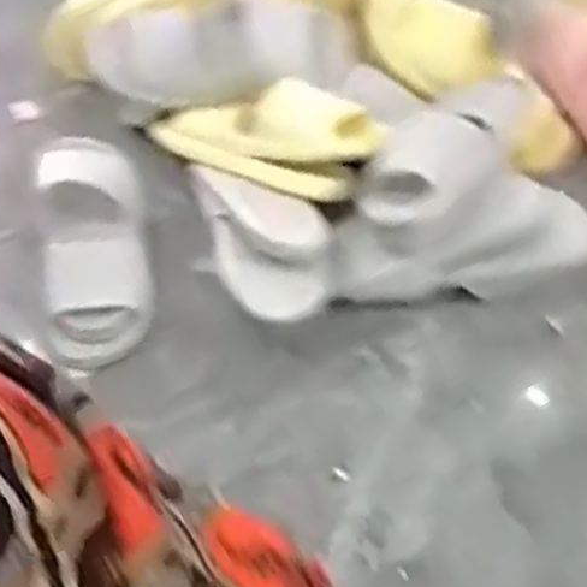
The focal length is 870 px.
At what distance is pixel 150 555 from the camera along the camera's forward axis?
20.8 centimetres

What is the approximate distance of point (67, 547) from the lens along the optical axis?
0.190m

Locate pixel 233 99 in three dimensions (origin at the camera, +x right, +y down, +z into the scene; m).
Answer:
(-0.068, -0.225, 1.062)

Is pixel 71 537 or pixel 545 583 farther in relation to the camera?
pixel 545 583

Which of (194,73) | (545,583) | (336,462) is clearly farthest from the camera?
(194,73)

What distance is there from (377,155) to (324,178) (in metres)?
0.068

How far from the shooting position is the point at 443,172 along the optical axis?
94.9cm

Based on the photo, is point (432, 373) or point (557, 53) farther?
point (557, 53)

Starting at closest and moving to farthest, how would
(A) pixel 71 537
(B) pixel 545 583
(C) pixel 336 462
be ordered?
1. (A) pixel 71 537
2. (B) pixel 545 583
3. (C) pixel 336 462

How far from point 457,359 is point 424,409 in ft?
0.226

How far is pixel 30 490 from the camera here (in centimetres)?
18.4

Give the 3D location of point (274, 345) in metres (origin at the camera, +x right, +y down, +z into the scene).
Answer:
(-0.019, 0.054, 0.897)

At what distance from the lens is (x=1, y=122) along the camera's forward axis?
3.868 feet

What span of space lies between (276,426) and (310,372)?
7.1cm

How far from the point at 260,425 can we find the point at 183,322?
0.488 feet

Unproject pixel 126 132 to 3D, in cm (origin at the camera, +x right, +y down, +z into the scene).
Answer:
(-19.6, -18.8, 108.4)

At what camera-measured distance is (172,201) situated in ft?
3.406

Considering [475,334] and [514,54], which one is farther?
[514,54]

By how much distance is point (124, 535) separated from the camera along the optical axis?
20.6cm

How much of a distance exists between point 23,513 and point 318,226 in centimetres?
78.1

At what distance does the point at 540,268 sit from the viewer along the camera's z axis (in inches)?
34.86

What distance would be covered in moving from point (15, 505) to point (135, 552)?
3.7cm

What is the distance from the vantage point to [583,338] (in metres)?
0.898
